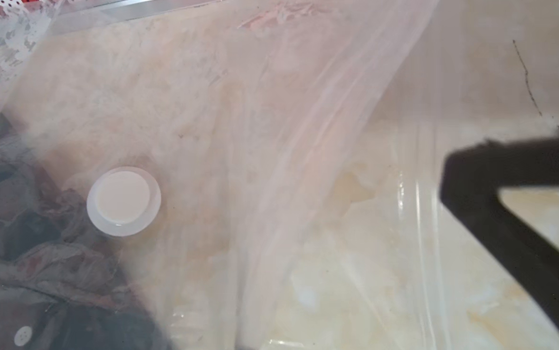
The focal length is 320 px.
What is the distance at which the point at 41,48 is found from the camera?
301mm

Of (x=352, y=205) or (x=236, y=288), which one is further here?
(x=352, y=205)

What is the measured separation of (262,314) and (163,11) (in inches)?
11.33

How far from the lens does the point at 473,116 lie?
0.273m

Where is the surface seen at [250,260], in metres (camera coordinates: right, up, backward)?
(-0.022, -0.059, -0.233)

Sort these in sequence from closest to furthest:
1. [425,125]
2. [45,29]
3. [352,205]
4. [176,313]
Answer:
[176,313] → [352,205] → [425,125] → [45,29]

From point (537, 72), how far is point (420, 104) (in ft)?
0.306

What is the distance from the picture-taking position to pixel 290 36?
0.988 feet

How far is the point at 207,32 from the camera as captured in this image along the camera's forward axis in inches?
12.01

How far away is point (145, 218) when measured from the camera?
24.2 cm

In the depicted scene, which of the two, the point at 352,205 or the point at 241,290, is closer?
the point at 241,290

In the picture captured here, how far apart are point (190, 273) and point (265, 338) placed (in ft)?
0.224

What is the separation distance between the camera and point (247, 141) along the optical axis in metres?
0.265

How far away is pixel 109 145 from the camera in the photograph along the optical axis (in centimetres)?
26.3

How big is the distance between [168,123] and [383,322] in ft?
0.718

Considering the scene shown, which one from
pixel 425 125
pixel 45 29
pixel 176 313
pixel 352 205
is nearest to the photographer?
pixel 176 313

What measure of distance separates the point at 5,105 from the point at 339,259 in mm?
333

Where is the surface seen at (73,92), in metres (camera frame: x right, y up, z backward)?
(-0.197, 0.074, -0.282)

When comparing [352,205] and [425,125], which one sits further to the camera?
[425,125]

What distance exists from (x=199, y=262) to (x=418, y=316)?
0.154 metres

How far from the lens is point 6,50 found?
0.301 metres

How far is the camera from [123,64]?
0.960 feet

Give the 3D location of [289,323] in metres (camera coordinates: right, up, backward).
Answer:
(0.006, -0.096, -0.220)
